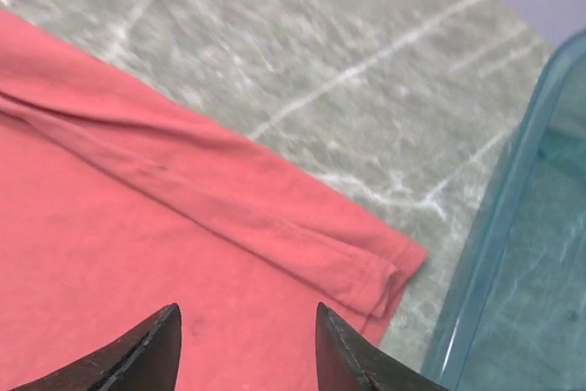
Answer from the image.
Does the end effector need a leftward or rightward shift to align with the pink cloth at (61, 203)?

left

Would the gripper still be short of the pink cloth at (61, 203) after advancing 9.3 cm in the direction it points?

yep

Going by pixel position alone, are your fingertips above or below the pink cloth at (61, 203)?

below

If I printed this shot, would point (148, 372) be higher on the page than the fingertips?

nope

